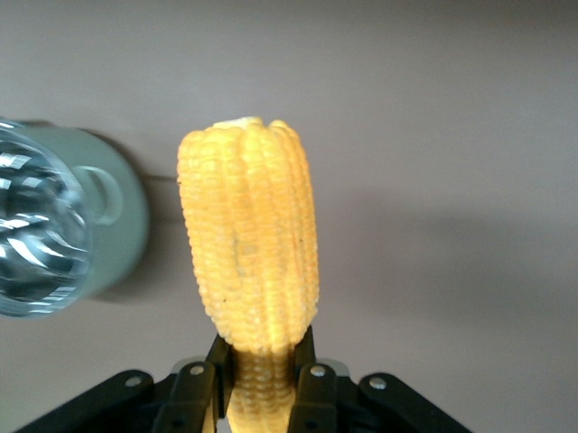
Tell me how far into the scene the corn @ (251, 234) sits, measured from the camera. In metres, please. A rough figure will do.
Approximately 0.12 m.
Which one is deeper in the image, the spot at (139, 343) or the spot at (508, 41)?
The spot at (139, 343).
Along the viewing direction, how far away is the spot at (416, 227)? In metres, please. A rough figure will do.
Approximately 0.48 m.
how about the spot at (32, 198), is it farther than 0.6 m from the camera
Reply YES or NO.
NO.
